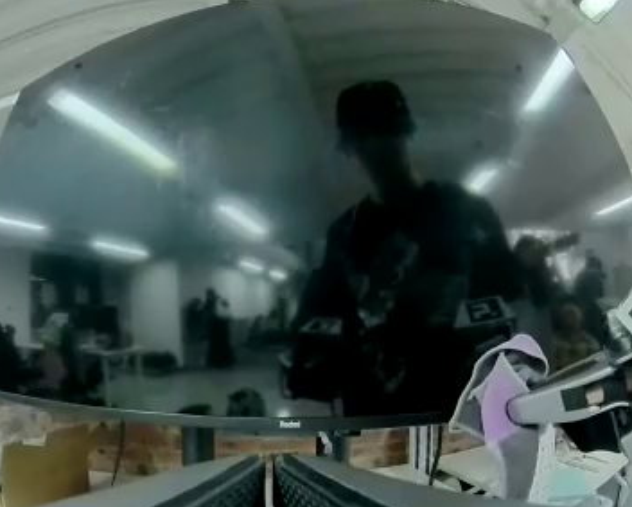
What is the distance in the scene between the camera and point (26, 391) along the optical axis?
227mm

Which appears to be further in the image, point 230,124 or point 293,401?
point 230,124

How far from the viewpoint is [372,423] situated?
0.244 meters

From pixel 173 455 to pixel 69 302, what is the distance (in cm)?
99.1

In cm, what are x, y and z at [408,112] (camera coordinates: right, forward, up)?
(12.8, 36.5, 19.4)

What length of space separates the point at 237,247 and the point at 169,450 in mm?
1108

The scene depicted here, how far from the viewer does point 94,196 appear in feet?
1.072

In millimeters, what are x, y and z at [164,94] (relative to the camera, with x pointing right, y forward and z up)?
(-230, 384, 272)

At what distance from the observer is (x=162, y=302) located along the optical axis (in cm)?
28.4

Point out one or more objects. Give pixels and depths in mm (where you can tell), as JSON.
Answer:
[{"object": "cardboard box", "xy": [20, 470]}, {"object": "cloth", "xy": [498, 391], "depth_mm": 218}, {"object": "TV", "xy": [236, 229], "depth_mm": 314}]

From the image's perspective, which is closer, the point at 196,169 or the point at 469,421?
the point at 469,421

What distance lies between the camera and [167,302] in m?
0.285

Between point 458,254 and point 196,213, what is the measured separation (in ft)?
1.026

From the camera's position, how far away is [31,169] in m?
0.342

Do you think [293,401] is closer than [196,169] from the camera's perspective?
Yes

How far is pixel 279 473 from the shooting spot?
80 millimetres

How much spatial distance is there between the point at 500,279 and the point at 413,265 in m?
0.108

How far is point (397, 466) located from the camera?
997mm
